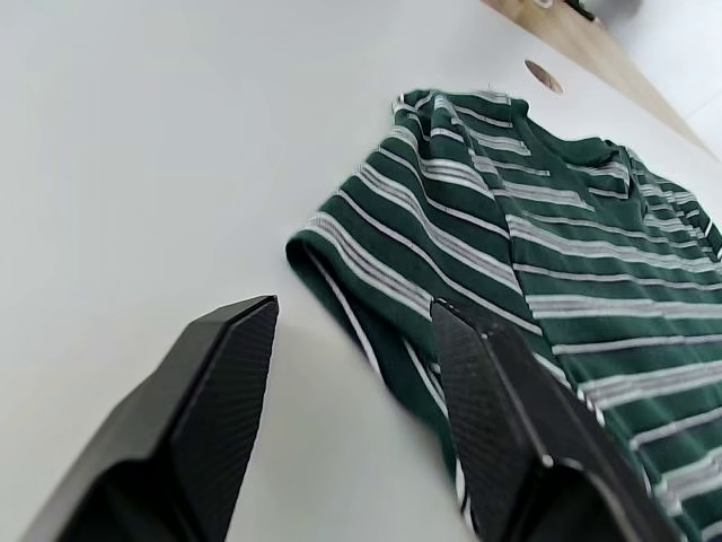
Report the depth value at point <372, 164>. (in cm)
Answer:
14.9 centimetres
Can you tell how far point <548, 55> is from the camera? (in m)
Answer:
0.392 metres
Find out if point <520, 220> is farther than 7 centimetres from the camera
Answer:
yes
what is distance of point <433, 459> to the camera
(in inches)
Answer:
4.4 inches
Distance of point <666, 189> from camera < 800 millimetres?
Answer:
yes
